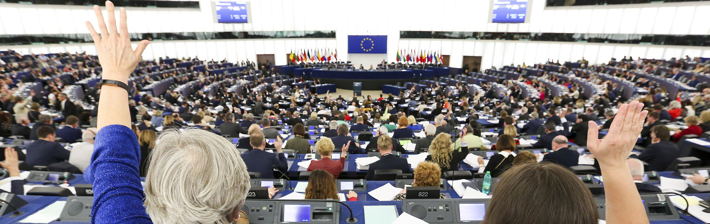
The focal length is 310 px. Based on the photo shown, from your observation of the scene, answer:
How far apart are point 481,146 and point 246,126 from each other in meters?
6.22

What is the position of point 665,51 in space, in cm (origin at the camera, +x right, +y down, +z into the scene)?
(1950, -377, 1933)

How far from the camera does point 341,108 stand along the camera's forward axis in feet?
48.2

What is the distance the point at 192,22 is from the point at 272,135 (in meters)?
25.7

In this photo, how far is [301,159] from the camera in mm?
5352

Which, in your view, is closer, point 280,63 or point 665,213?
point 665,213

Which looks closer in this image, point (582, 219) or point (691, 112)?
point (582, 219)

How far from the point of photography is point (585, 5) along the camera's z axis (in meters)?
22.7

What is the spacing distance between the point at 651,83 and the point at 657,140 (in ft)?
37.0

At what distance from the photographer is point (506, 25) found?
2786 centimetres

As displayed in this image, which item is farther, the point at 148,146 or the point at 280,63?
the point at 280,63

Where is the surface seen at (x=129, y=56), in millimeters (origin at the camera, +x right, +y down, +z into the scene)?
(-845, -210, 1153)

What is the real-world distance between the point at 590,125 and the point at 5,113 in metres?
9.81

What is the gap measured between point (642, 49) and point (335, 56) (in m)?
22.3

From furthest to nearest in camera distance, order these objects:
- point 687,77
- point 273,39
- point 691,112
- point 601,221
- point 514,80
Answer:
point 273,39
point 514,80
point 687,77
point 691,112
point 601,221

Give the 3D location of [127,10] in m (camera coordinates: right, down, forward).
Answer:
(-17.56, -7.86, 23.73)

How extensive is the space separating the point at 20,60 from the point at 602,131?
24928mm

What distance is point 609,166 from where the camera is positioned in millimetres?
1137

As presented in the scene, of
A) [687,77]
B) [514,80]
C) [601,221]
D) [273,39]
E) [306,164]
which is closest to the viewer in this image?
[601,221]

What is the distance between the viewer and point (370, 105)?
14.5 metres

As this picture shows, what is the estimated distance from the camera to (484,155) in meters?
5.29

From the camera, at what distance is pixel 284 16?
3127 cm

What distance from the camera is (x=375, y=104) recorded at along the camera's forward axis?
1633cm
